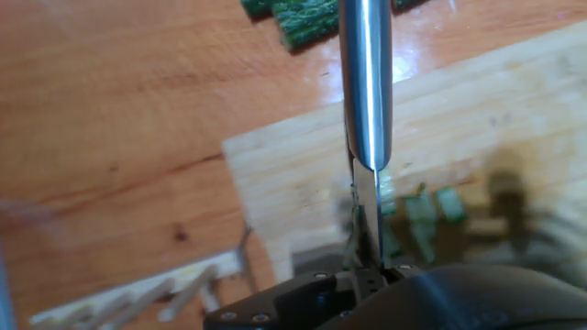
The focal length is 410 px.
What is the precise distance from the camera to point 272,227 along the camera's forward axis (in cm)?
34.9

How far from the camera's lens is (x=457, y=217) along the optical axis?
0.325m

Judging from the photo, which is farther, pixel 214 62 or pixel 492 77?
pixel 214 62

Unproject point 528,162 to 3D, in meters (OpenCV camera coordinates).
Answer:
(0.173, -0.003, 0.315)

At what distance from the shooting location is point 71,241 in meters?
0.397

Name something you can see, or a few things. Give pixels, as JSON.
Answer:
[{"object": "knife", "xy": [364, 82]}]

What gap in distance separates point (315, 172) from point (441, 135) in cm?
10.3

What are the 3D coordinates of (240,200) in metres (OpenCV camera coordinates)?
(-0.052, 0.030, 0.369)

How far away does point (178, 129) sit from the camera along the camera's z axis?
0.374 meters

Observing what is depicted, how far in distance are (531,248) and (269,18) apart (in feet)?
0.917

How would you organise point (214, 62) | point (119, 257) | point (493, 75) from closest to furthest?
point (493, 75) < point (214, 62) < point (119, 257)

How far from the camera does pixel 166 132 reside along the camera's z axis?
0.375 metres

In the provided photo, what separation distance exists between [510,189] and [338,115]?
5.62 inches

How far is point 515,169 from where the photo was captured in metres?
0.317

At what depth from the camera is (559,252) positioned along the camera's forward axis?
1.034 ft

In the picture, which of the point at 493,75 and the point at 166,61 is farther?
the point at 166,61

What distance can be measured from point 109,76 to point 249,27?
13.7cm

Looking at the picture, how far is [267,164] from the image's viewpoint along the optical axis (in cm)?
34.6
